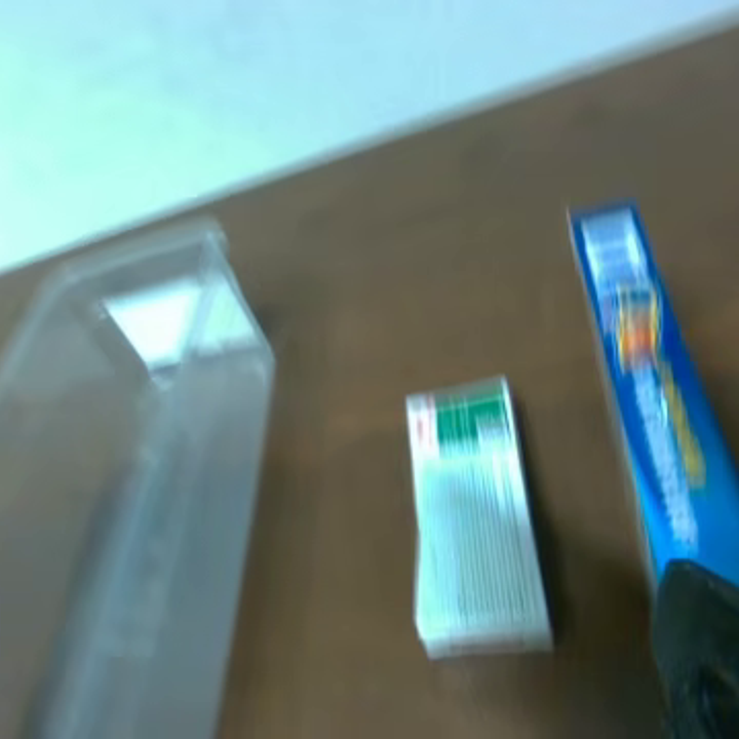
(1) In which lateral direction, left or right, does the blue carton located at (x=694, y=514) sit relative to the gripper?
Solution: Right for the blue carton located at (x=694, y=514).
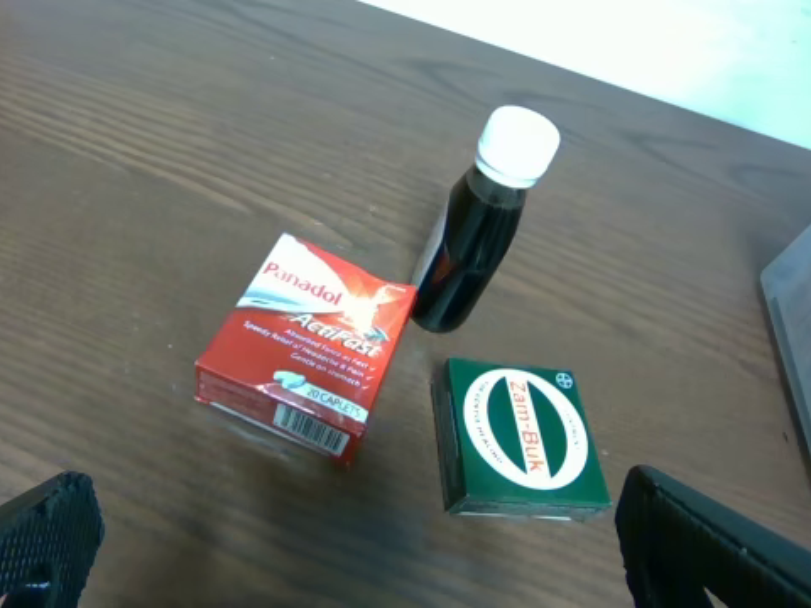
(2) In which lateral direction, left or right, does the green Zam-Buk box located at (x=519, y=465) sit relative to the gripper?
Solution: Right for the green Zam-Buk box located at (x=519, y=465).
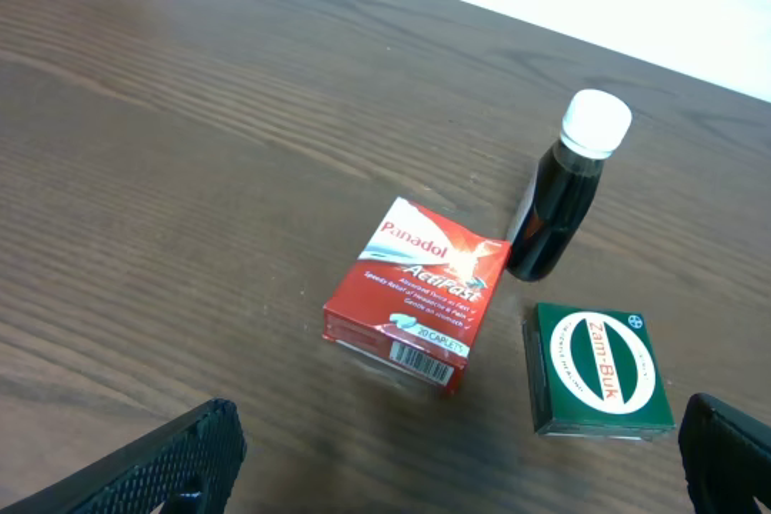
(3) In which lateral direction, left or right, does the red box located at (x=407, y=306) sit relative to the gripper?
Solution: Left for the red box located at (x=407, y=306).
